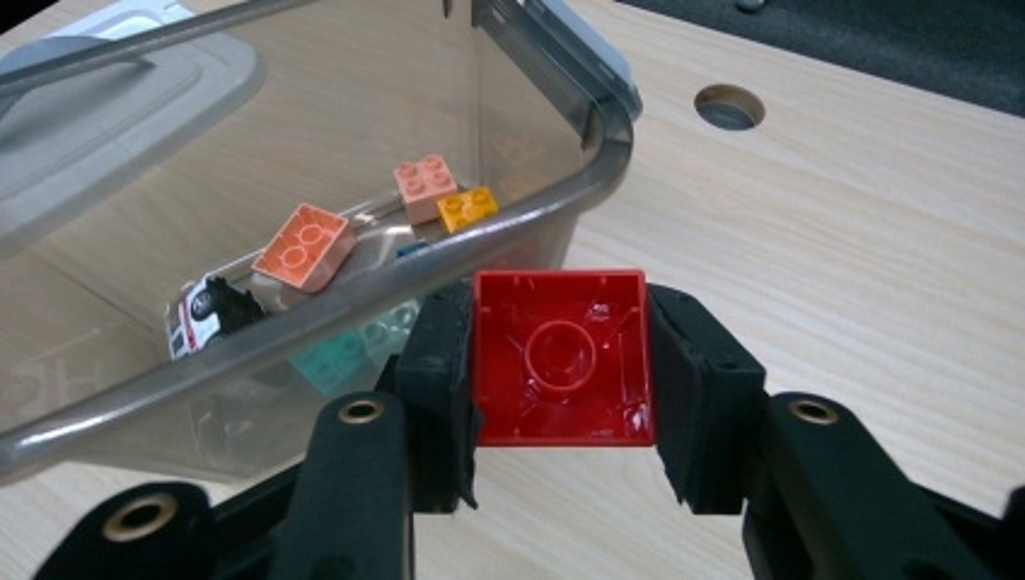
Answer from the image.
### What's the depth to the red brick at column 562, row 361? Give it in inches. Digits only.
3.9

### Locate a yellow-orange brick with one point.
column 467, row 204

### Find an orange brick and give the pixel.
column 305, row 242

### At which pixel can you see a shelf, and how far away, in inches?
no shelf visible

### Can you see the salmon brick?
yes

